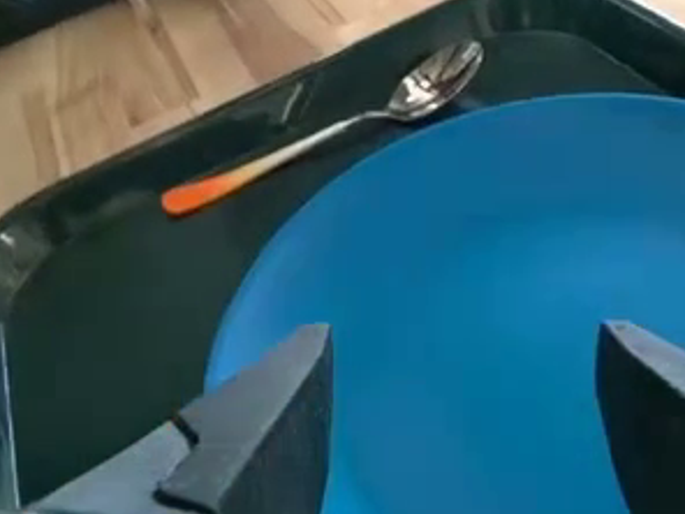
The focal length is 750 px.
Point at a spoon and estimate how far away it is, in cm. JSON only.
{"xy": [438, 79], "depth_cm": 37.8}
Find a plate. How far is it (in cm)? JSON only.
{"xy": [570, 211], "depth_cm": 30.3}
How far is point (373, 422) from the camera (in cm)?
25.5
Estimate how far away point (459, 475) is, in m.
0.237
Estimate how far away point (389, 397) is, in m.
0.261
